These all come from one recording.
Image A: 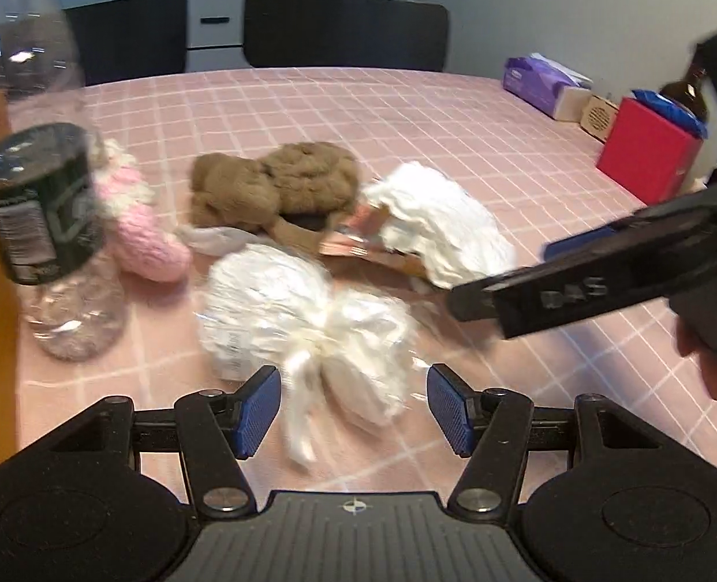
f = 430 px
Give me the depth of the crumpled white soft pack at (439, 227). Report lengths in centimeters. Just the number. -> 23.7
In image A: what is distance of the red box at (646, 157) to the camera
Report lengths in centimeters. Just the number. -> 47.5
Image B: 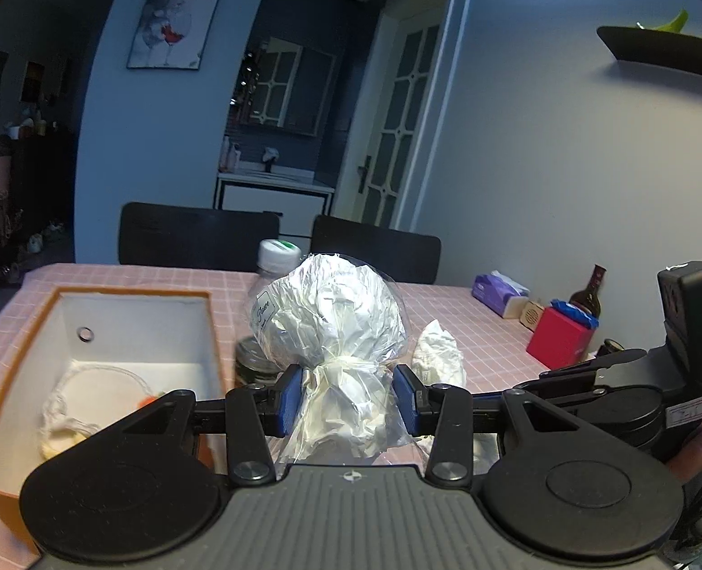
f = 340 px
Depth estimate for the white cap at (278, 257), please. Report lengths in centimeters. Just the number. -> 26.8
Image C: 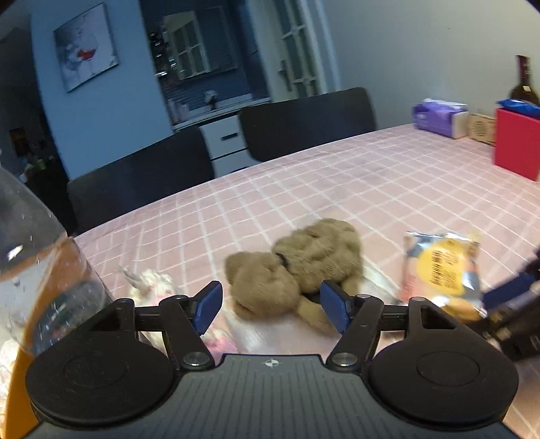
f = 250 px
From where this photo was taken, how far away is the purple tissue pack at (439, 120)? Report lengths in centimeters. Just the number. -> 52.9
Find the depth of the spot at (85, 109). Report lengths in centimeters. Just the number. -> 126.6
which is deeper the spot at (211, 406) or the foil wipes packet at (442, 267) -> foil wipes packet at (442, 267)
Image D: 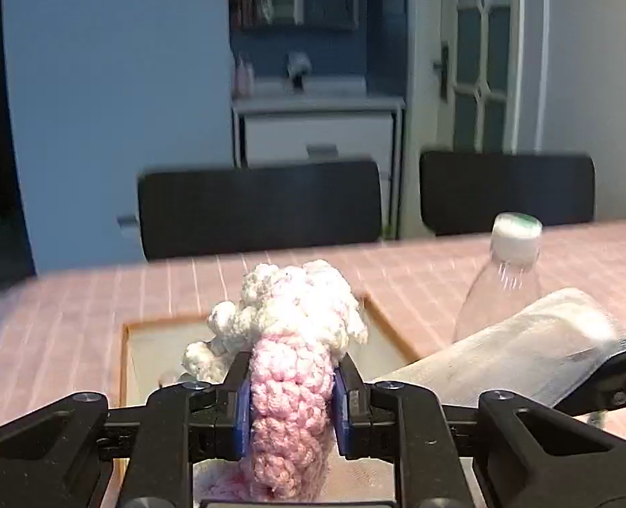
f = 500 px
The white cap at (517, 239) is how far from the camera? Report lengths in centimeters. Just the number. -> 27.2
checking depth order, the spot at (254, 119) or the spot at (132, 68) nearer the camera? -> spot at (132, 68)
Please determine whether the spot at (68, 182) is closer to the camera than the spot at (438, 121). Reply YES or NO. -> YES
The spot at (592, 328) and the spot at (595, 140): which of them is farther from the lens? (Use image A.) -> spot at (595, 140)
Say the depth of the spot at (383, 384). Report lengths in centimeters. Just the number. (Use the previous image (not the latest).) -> 4.7
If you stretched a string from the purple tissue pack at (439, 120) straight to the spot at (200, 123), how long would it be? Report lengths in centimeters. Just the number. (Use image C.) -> 163.9
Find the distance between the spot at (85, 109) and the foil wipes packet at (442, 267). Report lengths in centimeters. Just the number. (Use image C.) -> 200.8
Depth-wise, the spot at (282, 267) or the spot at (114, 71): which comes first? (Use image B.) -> spot at (282, 267)
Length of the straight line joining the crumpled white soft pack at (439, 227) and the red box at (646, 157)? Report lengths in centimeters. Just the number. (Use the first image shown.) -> 44.6
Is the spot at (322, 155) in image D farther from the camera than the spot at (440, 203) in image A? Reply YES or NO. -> YES
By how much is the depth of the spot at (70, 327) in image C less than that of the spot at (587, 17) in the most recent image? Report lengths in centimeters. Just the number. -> 98.8
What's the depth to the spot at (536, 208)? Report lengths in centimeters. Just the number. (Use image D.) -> 92.4
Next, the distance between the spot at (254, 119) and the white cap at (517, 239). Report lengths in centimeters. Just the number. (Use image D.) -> 188.7
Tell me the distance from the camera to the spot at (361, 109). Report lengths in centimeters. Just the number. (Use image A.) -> 52.7
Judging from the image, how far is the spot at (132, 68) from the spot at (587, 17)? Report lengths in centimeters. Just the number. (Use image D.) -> 155.9
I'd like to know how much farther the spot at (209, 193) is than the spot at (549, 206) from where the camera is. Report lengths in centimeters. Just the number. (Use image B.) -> 96.2
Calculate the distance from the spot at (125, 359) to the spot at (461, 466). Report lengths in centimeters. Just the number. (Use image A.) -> 18.9
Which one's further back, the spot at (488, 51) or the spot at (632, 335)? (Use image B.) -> spot at (488, 51)
